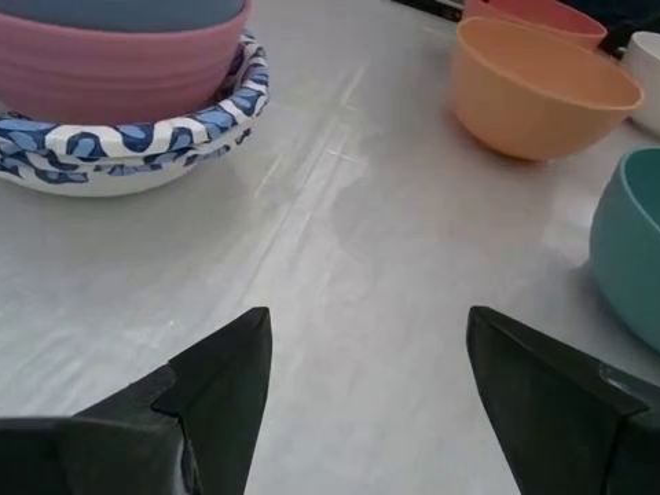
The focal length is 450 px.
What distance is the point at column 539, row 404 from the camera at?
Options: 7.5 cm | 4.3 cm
7.5 cm
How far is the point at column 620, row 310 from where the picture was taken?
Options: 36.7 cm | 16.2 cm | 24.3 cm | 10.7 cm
24.3 cm
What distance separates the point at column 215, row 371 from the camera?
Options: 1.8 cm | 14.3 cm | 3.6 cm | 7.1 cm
7.1 cm
